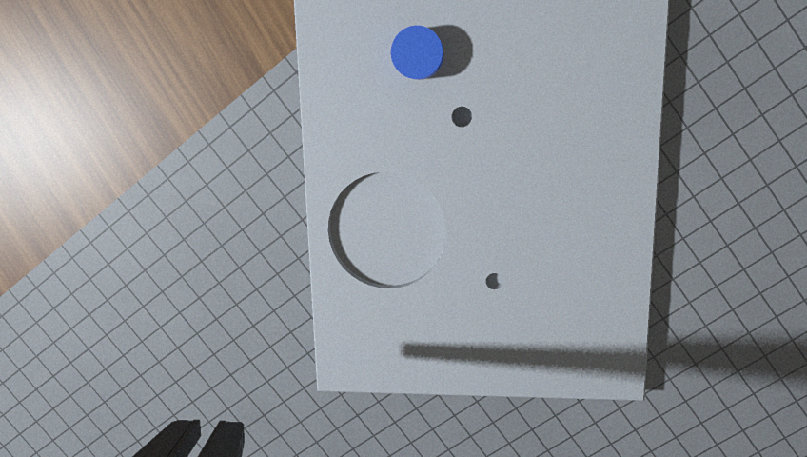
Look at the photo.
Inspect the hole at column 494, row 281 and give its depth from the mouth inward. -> Roughly 0.4 cm.
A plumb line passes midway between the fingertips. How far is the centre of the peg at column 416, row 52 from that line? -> Roughly 9.9 cm.
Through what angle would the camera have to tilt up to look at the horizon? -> Roughly 76°.
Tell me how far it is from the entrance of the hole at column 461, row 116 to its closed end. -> Roughly 0.6 cm.
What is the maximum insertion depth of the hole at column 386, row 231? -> Roughly 0.3 cm.
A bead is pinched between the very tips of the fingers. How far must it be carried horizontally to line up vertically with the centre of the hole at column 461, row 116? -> Roughly 9.1 cm.
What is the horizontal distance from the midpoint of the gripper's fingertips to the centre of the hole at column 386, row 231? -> Roughly 5.2 cm.
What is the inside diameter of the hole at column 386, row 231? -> Roughly 3.5 cm.
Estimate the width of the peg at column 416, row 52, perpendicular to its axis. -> Roughly 1.4 cm.
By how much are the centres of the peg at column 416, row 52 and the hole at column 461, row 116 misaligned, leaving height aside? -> Roughly 2.1 cm.
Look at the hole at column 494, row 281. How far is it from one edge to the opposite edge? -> Roughly 0.5 cm.
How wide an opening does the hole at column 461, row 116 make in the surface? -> Roughly 0.6 cm.
